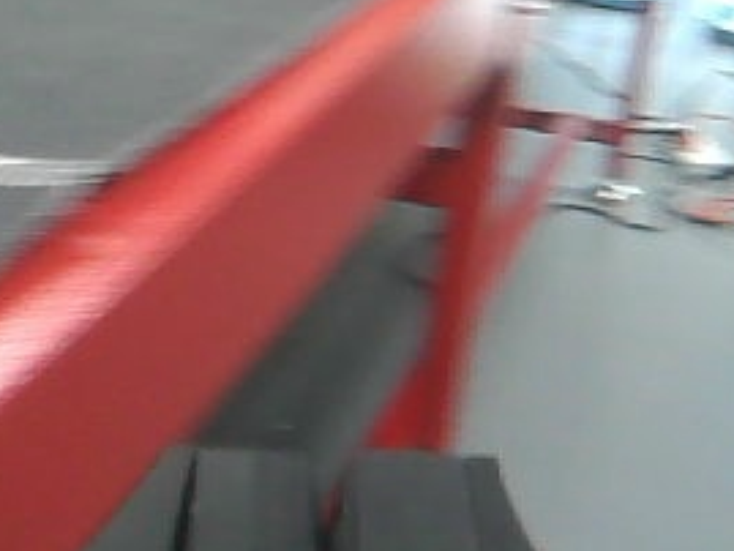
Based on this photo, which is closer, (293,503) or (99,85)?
(293,503)

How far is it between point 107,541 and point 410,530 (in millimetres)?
23

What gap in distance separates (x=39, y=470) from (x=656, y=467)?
1775 millimetres

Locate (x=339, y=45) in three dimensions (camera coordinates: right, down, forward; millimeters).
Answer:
(-12, -103, 601)

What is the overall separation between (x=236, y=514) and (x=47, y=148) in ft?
1.161

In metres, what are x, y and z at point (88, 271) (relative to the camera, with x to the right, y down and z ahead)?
(-0.077, -0.001, 0.367)

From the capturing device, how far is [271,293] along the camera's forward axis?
502mm

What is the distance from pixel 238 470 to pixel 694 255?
2.663 metres

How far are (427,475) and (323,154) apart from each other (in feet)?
1.452

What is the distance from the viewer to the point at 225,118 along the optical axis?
0.494m

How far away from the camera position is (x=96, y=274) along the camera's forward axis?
1.200 ft

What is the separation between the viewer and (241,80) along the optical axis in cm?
52.9

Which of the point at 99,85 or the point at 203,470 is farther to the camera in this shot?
the point at 99,85

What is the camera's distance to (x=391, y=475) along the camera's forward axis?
10.8 cm

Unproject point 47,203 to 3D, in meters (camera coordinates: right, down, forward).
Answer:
(-0.095, -0.022, 0.398)

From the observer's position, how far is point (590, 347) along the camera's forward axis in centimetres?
230.0

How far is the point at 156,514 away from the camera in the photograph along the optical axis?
0.338 ft

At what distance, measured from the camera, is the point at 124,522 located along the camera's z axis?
10.1 cm

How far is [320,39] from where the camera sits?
0.601 m

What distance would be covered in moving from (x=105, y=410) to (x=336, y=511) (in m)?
0.268
